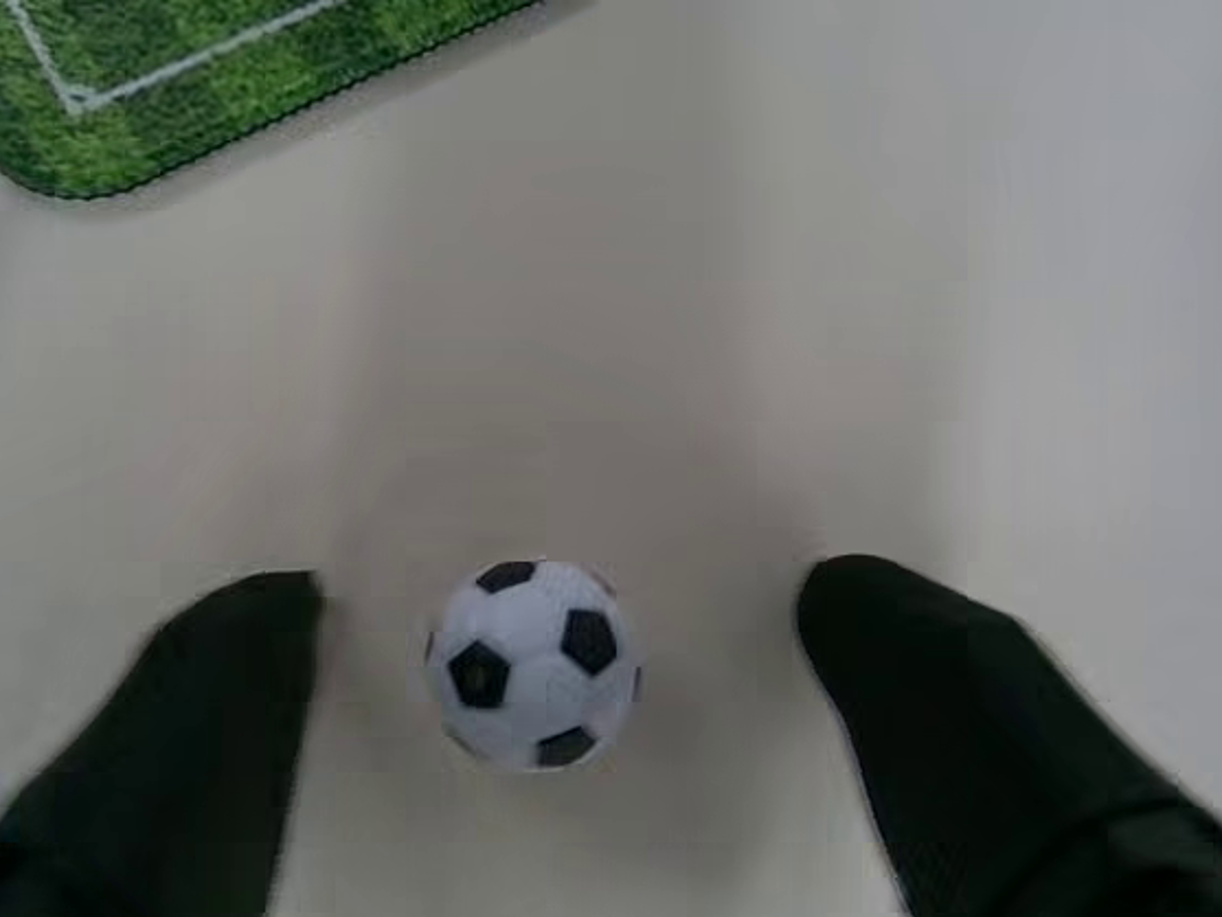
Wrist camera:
To pick up the ball, how wide is it across?
0.021 m.
